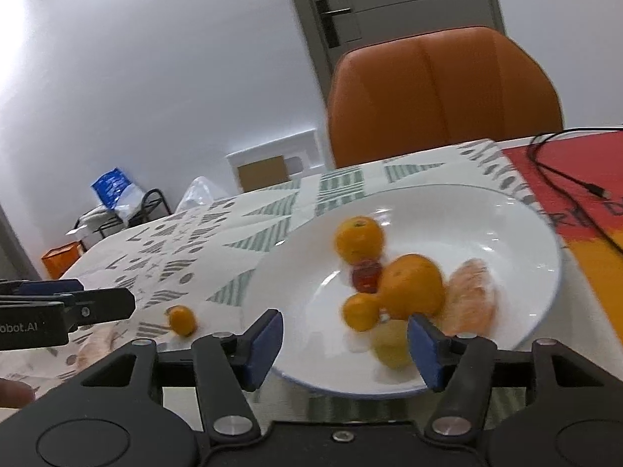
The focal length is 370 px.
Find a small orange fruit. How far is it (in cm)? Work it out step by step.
Location: (361, 312)
Edges: (360, 293), (360, 331)
Span in the image = 331 - 293 = 38 px
Real span: about 2.4 cm
Distance from the camera = focal length * real span / span in the image = 370 * 2.4 / 38 = 23.4 cm
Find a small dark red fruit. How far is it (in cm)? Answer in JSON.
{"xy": [366, 275], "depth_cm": 25.4}
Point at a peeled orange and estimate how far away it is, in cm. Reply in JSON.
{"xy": [470, 297], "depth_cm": 19.9}
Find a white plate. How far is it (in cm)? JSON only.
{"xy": [507, 220], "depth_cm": 24.2}
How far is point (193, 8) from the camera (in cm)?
141.4
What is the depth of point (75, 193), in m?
1.916
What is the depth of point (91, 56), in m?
1.512
